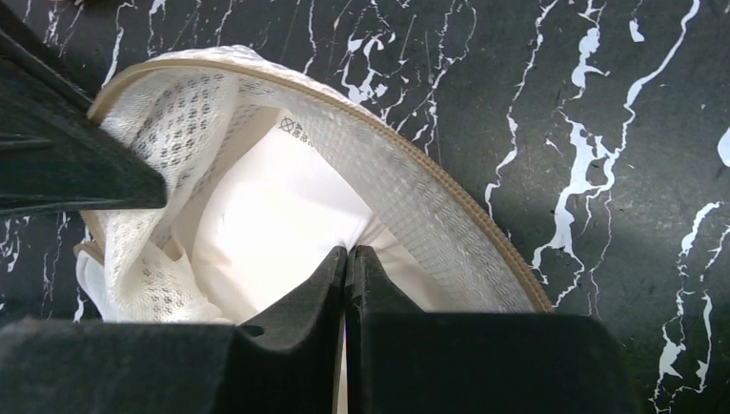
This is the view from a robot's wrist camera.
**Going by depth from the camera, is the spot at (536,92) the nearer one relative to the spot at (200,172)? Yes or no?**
No

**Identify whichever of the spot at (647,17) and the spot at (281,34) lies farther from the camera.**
The spot at (281,34)

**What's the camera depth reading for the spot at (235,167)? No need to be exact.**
184 mm

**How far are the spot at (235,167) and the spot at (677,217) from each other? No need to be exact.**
199 mm

